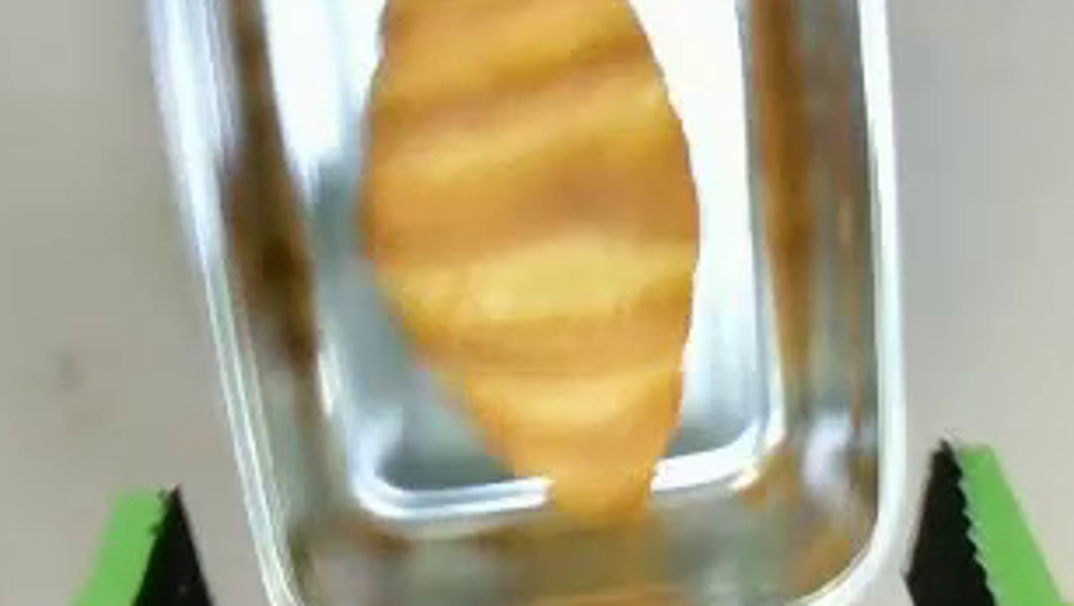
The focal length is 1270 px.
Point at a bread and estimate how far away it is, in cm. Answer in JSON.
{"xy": [533, 201], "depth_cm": 23.6}
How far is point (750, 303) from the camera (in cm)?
28.5
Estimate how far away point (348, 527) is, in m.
0.281
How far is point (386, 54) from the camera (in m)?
0.247
